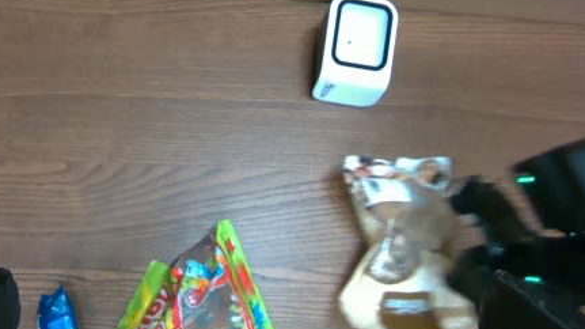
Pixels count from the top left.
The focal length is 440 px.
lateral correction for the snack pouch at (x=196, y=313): left
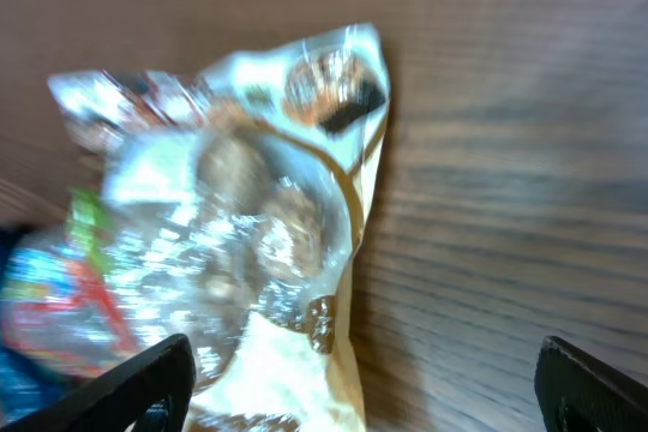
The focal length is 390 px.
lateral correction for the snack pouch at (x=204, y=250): left
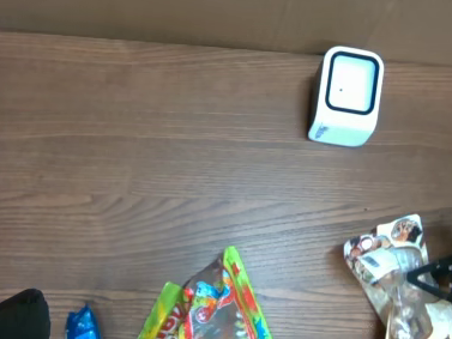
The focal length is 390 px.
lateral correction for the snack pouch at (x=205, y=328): left
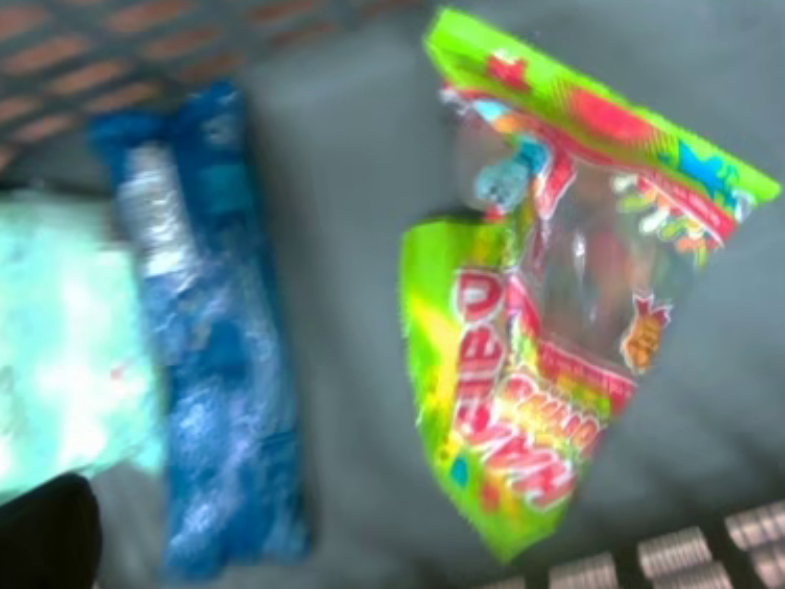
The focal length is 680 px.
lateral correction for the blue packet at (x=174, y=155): left
